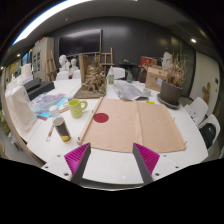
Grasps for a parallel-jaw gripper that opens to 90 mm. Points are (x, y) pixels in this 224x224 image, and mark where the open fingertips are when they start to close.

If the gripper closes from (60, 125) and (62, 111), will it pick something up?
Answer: No

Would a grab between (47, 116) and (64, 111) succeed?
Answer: Yes

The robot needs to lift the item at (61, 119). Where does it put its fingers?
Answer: [[49, 118], [62, 112]]

